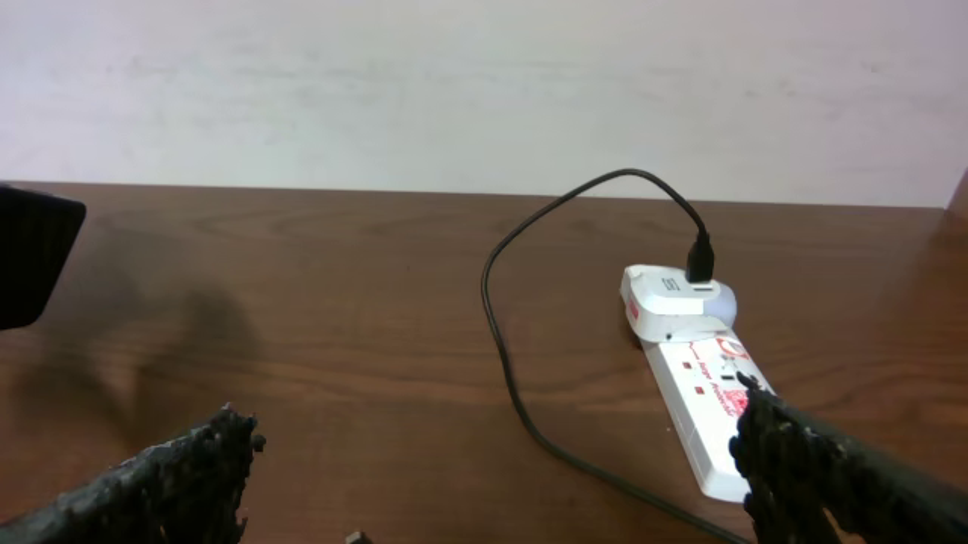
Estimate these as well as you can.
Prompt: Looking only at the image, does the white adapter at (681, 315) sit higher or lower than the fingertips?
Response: higher

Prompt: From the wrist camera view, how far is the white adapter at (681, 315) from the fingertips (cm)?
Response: 27.1 cm

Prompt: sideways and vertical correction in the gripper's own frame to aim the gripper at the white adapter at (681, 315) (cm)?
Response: right 13.4 cm and down 9.3 cm

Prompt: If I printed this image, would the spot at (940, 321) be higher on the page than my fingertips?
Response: yes

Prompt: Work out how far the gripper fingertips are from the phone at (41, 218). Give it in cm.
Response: 25.1 cm

